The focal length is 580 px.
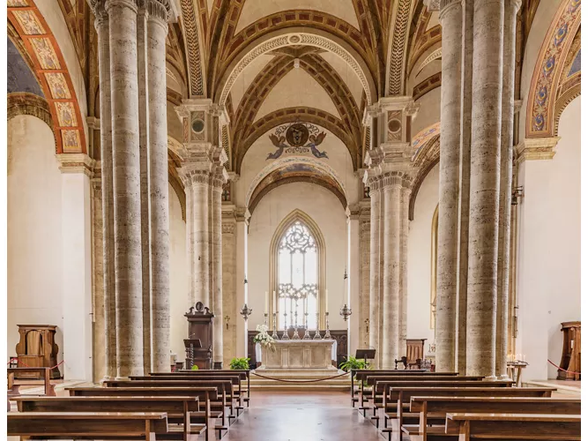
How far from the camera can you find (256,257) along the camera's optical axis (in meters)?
33.4

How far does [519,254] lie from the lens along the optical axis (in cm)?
1493

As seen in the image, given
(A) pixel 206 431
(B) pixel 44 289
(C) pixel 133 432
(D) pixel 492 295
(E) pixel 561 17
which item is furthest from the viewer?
(B) pixel 44 289

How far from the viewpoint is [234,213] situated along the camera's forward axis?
27.3 metres

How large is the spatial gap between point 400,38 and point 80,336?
40.5 ft

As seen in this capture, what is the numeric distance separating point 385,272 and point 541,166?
5.70m

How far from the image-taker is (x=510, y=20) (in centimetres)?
913

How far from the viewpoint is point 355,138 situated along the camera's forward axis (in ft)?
80.5

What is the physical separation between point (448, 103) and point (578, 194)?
25.7 ft

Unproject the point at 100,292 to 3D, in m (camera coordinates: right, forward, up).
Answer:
(-5.57, 16.59, -2.06)

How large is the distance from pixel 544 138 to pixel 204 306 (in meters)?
10.6

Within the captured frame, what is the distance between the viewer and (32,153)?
56.2 ft

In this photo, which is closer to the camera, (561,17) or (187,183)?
(561,17)

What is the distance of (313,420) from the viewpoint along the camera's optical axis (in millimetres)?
10203

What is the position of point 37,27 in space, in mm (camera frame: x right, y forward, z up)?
(-6030, 13565, 4527)

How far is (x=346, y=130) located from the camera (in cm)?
2531

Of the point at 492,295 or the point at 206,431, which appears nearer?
the point at 206,431

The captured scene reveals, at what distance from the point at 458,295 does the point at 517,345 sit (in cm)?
649

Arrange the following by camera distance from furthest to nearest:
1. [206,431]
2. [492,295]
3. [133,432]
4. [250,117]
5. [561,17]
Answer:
[250,117] > [561,17] > [492,295] > [206,431] > [133,432]

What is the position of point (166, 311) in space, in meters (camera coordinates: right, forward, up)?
(-2.25, 10.15, -1.60)

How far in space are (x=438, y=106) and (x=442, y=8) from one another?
12.1 metres

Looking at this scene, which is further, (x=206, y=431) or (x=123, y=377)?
(x=123, y=377)

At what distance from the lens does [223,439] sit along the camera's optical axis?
8.19 m
